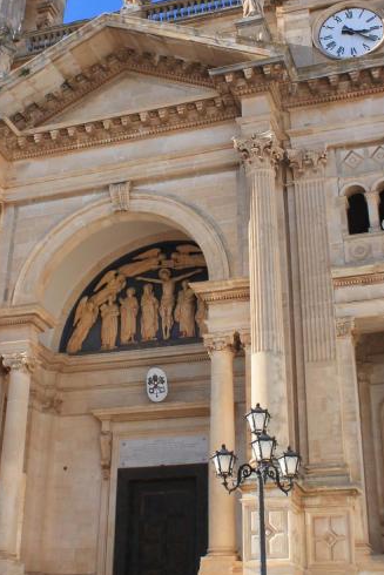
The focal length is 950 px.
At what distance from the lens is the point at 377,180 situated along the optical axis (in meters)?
19.5

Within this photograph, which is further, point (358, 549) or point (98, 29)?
point (98, 29)

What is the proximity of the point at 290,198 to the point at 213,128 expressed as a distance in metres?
2.55

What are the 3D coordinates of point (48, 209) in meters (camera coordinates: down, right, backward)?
(-1.81, -3.33, -21.95)

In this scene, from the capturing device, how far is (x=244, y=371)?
19.3 meters

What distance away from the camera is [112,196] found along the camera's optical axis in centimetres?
2133

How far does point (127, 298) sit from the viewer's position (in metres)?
23.2

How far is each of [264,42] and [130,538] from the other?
11.0m

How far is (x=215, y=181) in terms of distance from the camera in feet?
67.6

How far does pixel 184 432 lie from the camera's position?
70.2 ft

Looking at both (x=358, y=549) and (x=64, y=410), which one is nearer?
(x=358, y=549)

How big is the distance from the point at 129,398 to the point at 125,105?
687cm

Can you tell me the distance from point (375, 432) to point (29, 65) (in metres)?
11.3

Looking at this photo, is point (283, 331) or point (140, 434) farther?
point (140, 434)

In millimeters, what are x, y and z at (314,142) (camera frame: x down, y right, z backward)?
(-3081, 2595, -20215)

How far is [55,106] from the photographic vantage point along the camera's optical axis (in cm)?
2290

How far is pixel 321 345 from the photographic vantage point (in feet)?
60.1

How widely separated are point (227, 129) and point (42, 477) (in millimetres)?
8769

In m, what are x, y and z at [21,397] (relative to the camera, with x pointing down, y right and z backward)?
(2.33, -3.62, -20.33)

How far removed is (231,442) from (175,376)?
11.8 ft

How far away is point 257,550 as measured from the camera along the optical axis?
1588 centimetres
